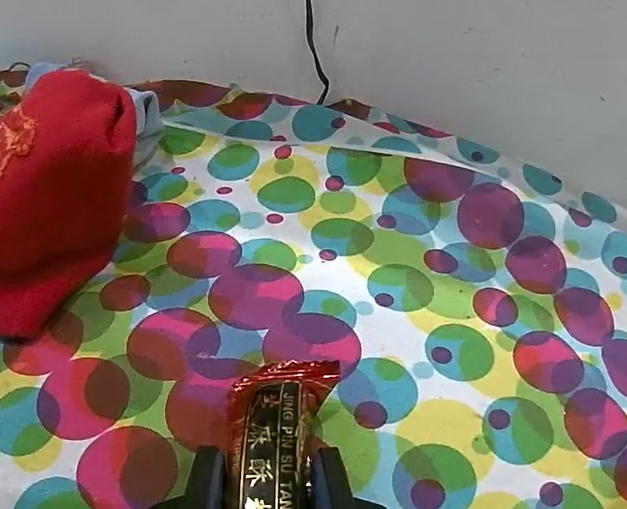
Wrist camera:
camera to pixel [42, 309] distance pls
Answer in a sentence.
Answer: The range from the camera to pixel [42, 309] is 15.1 cm.
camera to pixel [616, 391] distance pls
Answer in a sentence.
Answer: The range from the camera to pixel [616, 391] is 15.2 cm.
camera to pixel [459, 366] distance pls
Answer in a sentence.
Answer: The range from the camera to pixel [459, 366] is 15.6 cm.
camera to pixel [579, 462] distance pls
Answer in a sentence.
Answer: The range from the camera to pixel [579, 462] is 13.0 cm.
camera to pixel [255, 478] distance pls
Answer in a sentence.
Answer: The range from the camera to pixel [255, 478] is 10.6 cm.
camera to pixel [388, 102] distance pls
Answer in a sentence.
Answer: The range from the camera to pixel [388, 102] is 27.2 cm.
